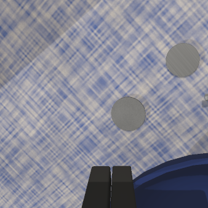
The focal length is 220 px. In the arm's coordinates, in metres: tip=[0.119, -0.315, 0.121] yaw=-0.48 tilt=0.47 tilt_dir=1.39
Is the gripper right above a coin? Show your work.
Coin: at (128, 113)
Where the gripper would land: (128, 134)
Offset right in the image: about 0.001 m
Offset up in the image: about 0.017 m
Image right, in the arm's axes = (cos(yaw), sin(yaw)) = (cos(-0.48), sin(-0.48)) = (0.887, -0.462)
Image up, in the arm's axes = (-sin(yaw), cos(yaw)) = (0.462, 0.887)
Move = offset right * image right + offset up * image up = 0.001 * (0.887, -0.462) + 0.017 * (0.462, 0.887) = (0.009, 0.015) m
Target = tip + move = (0.119, -0.315) + (0.009, 0.015) = (0.128, -0.300) m
Length of the move = sqrt(0.009^2 + 0.015^2) = 0.017 m
Lined up (within 0.02 m)? 0.017 < 0.02, so yes
